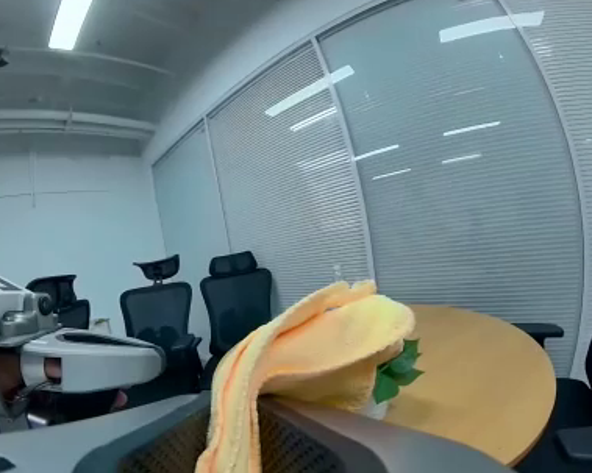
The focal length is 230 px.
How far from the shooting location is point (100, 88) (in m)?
1.975

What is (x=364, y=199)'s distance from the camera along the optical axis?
133.4 cm

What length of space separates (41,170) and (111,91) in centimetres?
125.5

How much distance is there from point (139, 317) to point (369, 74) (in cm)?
202.3

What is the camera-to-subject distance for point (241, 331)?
1.497 metres

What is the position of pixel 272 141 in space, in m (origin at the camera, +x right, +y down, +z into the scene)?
(-0.141, -0.658, 1.615)

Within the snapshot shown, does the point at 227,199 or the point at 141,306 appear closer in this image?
the point at 141,306

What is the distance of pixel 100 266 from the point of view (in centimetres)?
188.5

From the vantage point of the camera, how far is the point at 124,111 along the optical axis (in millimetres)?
2301

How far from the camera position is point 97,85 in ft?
6.350

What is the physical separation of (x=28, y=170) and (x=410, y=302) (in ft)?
11.330

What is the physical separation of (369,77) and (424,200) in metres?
0.740

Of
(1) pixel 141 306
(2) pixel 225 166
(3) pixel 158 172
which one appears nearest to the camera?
(1) pixel 141 306

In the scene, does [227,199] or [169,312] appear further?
[227,199]

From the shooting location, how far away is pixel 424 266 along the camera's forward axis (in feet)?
3.891

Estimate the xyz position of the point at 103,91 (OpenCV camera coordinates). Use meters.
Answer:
(-2.072, -1.827, 2.017)

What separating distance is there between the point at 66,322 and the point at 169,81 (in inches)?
103.71

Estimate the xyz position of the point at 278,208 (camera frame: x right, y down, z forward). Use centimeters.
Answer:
(-11.2, -19.1, 161.6)

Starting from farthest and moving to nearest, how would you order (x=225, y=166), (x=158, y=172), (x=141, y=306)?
(x=158, y=172) > (x=225, y=166) > (x=141, y=306)

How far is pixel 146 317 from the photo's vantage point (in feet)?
4.073

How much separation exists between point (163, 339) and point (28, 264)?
1.745 meters

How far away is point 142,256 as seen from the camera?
7.394 ft
